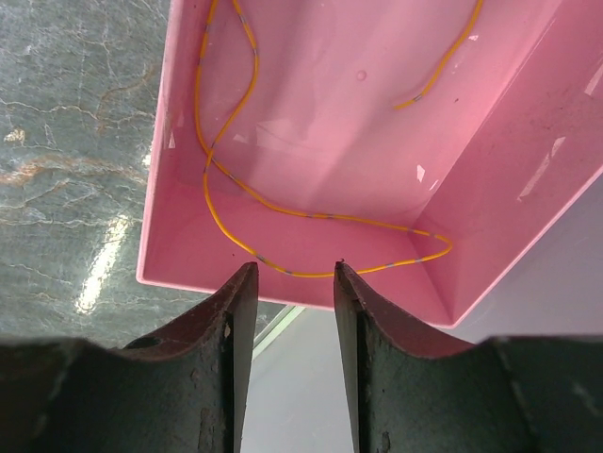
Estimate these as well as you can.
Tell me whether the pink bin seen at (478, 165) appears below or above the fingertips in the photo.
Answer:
Above.
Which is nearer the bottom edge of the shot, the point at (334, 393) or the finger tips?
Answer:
The point at (334, 393).
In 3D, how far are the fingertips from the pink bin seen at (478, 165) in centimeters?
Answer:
11.3 centimeters.
